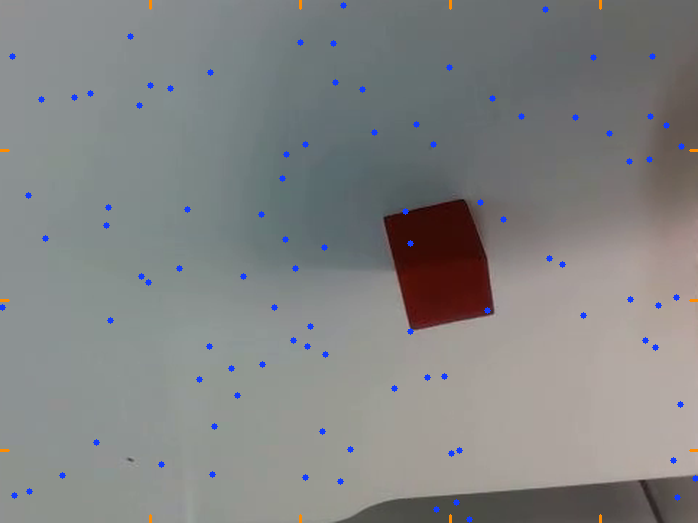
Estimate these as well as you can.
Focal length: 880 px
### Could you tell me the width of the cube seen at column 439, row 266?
around 48mm

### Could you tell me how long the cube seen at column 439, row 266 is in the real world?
around 67mm

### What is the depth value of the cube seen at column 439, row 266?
around 480mm

